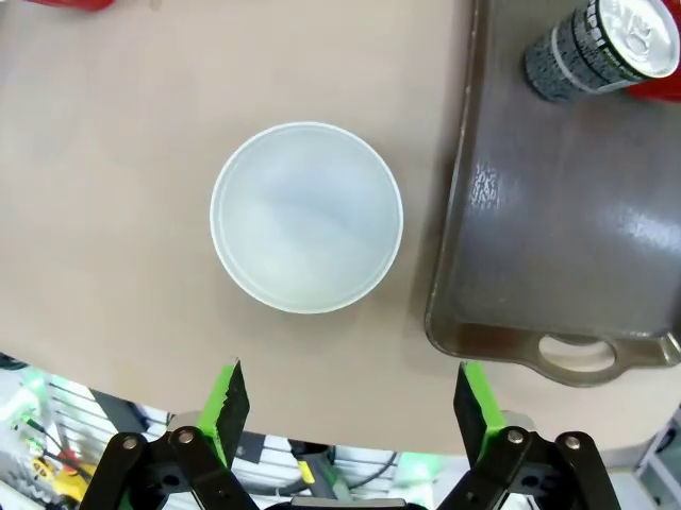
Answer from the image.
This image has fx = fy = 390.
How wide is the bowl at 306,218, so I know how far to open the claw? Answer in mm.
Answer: Edge to edge, the bowl at 306,218 spans 113 millimetres.
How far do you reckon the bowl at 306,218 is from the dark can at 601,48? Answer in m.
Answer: From the bowl at 306,218 to the dark can at 601,48 it is 0.209 metres.
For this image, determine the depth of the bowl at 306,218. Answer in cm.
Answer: The estimated depth of the bowl at 306,218 from the camera is 26.3 centimetres.
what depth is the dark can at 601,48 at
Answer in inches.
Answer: The dark can at 601,48 sits 5.3 inches from the camera.
